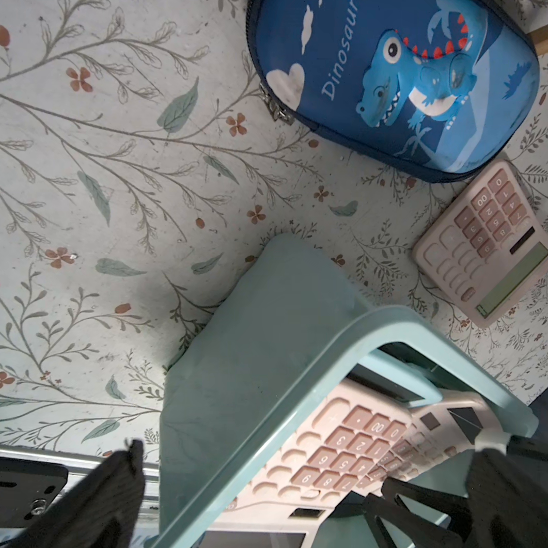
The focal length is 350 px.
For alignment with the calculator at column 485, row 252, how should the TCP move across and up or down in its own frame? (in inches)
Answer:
Aligning the claw with the calculator at column 485, row 252 in the tool frame takes 7.6 inches to the right and 2.4 inches down.
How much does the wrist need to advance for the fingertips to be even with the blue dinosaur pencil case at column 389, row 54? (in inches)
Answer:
The blue dinosaur pencil case at column 389, row 54: 6.8 inches.
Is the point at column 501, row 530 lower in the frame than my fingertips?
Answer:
Yes.
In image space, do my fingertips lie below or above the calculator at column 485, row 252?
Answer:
The fingertips appear below the calculator at column 485, row 252 in the image.
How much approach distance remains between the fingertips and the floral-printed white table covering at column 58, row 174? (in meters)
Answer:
Roughly 0.142 meters ahead of the tips.
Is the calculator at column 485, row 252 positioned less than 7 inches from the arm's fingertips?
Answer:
No.
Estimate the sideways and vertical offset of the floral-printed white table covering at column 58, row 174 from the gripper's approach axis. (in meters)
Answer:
Go 0.141 meters to the left and 0.043 meters up.
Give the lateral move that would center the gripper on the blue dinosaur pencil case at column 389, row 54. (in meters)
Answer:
Should be 0.052 meters to the right.
